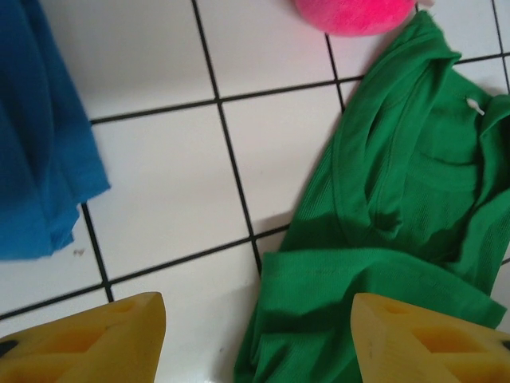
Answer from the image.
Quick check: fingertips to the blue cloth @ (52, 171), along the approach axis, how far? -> Moving straight along its axis, the tool tip reaches the level of the blue cloth @ (52, 171) after 2.8 inches.
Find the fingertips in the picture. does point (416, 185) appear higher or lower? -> In the picture, point (416, 185) appears higher than the fingertips.
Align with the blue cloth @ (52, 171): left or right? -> Horizontally, the blue cloth @ (52, 171) is offset from the gripper to the left.
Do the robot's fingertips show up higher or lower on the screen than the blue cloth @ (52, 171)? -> In the picture, the robot's fingertips appear lower than the blue cloth @ (52, 171).
